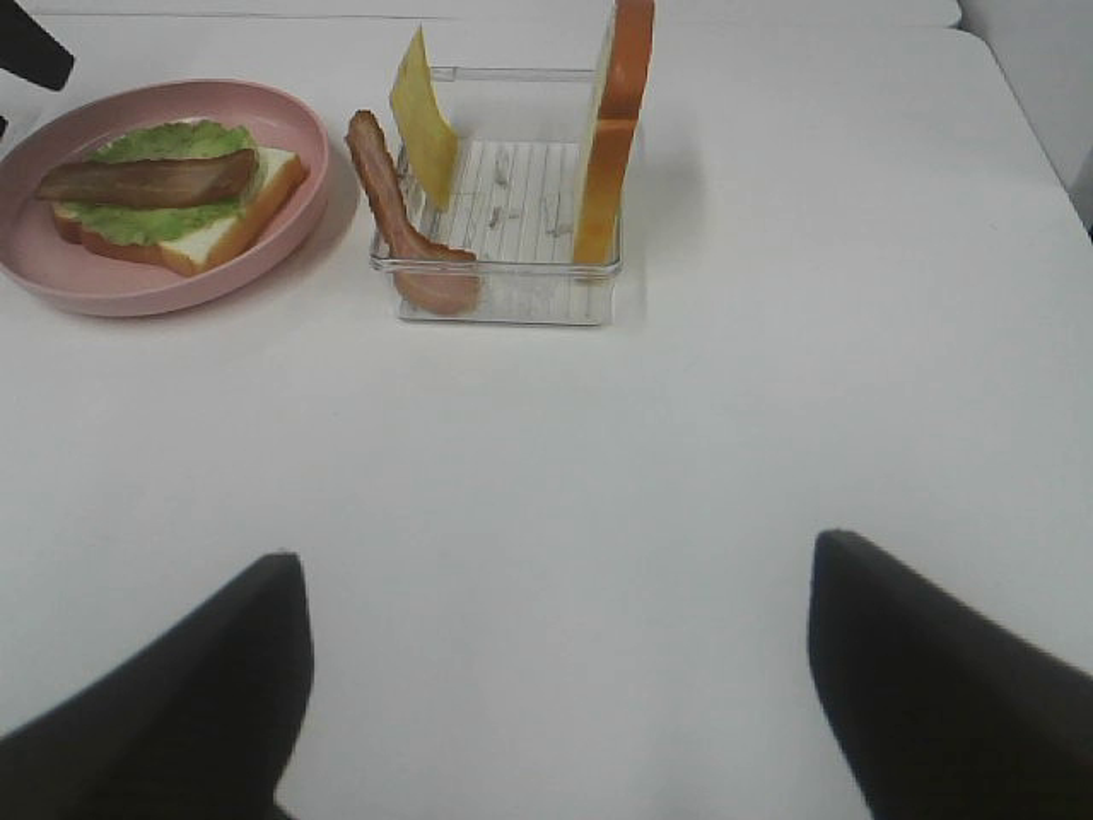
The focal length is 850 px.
Input: Which border of the image, left or right, is farther from the bacon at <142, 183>? Return JSON.
Output: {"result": "right"}
Input: With the camera turning leftward, would whatever is at the centre of the current view leave the shot later or earlier than the bacon? Return JSON.
Output: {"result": "earlier"}
Input: Nudging the plate at <77, 281> so it sits further from the image's vertical centre line means moving it which way, right or left? Return JSON.
Output: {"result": "left"}
